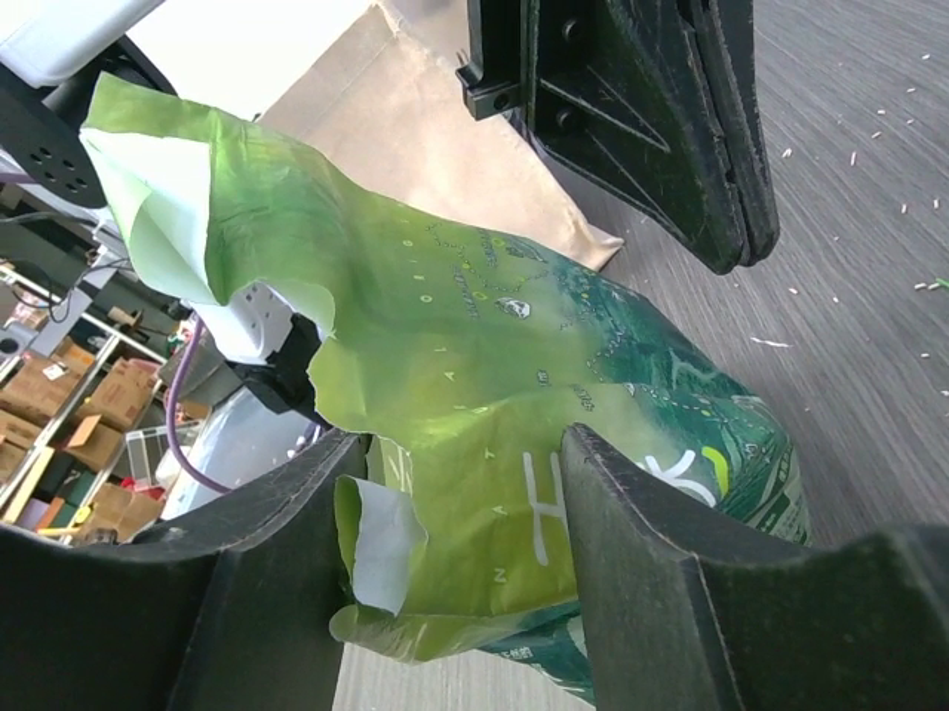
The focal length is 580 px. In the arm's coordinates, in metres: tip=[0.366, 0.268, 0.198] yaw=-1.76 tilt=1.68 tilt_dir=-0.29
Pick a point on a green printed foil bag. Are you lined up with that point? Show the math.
Green printed foil bag: at (472, 344)
Spot straight below the gripper: (465, 425)
Error right in the image ≈ 0.004 m
Error up in the image ≈ 0.028 m
Image right, in the arm's axes = (cos(yaw), sin(yaw)) = (cos(-1.76), sin(-1.76)) = (-0.188, -0.982)
Image up, in the arm's axes = (-sin(yaw), cos(yaw)) = (0.982, -0.188)
Move = error right * image right + error up * image up = 0.004 * (-0.188, -0.982) + 0.028 * (0.982, -0.188) = (0.027, -0.009) m
New position = tip + move = (0.366, 0.268) + (0.027, -0.009) = (0.393, 0.259) m
Distance to move = sqrt(0.027^2 + (-0.009)^2) = 0.028 m
Lined up (within 0.02 m)? 0.028 >= 0.02, so no
